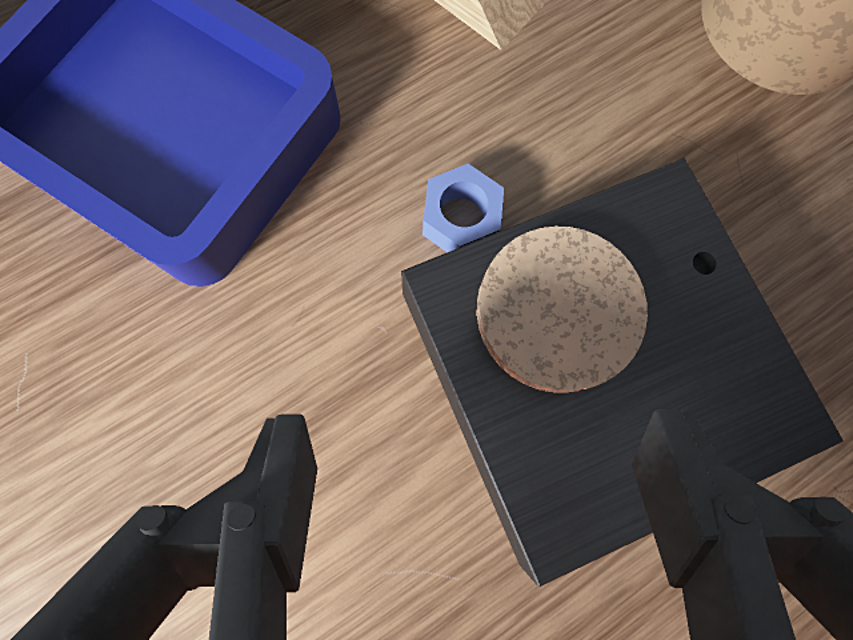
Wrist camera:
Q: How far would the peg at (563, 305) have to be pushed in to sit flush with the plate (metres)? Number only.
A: 0.007
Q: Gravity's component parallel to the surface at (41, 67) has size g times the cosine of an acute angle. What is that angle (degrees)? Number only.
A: 0
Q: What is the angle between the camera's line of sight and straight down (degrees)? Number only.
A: 12
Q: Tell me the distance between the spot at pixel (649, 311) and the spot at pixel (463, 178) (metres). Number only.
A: 0.074
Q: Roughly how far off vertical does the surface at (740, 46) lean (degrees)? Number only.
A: 4
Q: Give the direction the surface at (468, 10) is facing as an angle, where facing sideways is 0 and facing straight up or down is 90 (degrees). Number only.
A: 0
